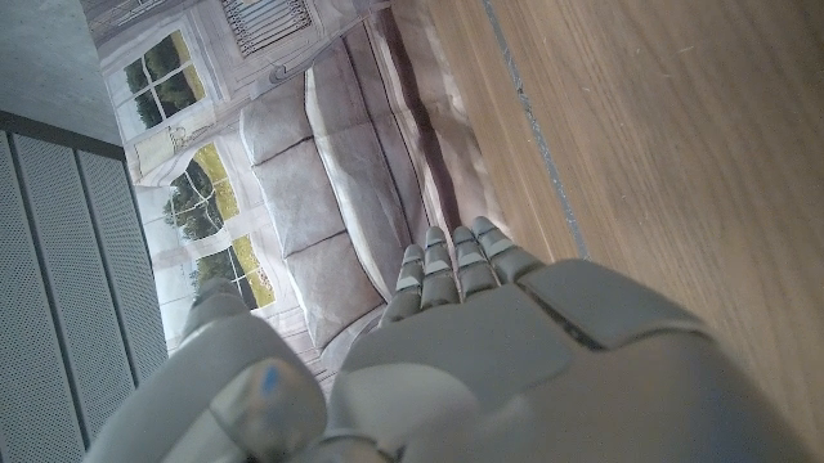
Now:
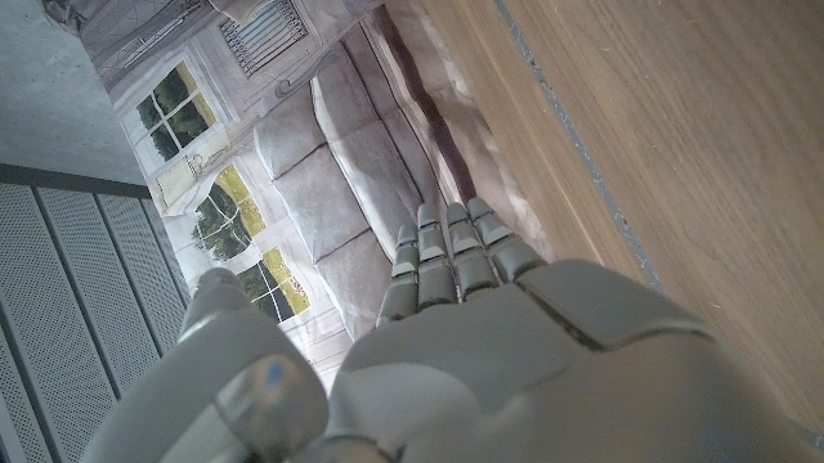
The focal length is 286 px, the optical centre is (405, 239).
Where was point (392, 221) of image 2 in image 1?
[369, 227]
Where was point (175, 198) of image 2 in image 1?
[151, 168]
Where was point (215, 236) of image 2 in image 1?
[188, 213]
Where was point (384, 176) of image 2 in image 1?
[367, 180]
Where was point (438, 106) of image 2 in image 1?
[431, 118]
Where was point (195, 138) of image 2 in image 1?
[180, 110]
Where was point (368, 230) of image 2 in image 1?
[344, 232]
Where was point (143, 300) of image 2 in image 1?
[110, 267]
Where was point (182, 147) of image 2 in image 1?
[166, 117]
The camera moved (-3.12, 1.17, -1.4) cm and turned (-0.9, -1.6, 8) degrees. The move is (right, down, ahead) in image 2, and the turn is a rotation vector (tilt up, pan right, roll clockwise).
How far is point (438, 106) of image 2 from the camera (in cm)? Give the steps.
In image 1: (431, 118)
Lens distortion: small, but non-square pixels can throw off triangulation
Depth by eye ≈ 60.0 cm
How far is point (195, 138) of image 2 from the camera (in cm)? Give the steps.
In image 1: (180, 110)
Lens distortion: small, but non-square pixels can throw off triangulation
Depth by eye ≈ 73.1 cm
